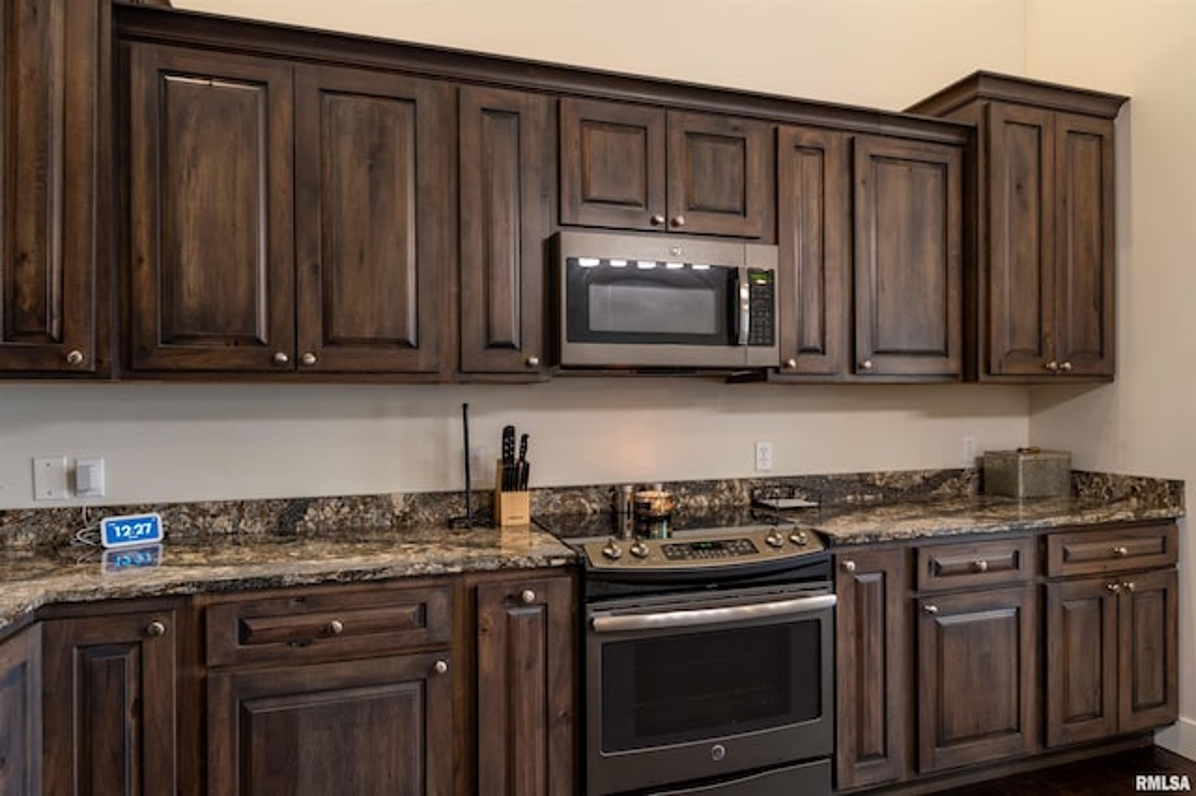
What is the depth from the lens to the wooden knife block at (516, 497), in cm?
238.9
